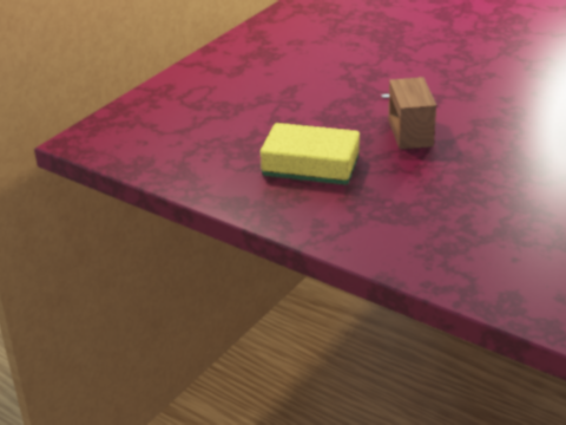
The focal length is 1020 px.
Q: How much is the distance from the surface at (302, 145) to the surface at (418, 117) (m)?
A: 0.144
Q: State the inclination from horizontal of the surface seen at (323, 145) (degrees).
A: 0
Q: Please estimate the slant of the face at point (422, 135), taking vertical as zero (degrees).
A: 0
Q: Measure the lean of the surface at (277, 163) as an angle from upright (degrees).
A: 0
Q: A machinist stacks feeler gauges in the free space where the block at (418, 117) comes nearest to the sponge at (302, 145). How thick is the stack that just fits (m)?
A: 0.051
